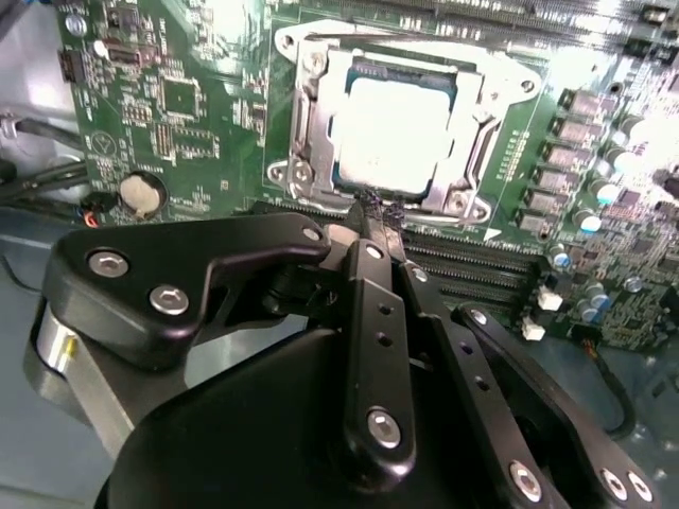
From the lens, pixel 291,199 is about 20cm away.
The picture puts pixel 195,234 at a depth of 9cm.
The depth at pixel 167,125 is 19cm.
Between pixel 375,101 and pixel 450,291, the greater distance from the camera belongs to pixel 450,291.
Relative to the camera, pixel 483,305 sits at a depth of 22cm.
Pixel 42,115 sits 21cm from the camera.
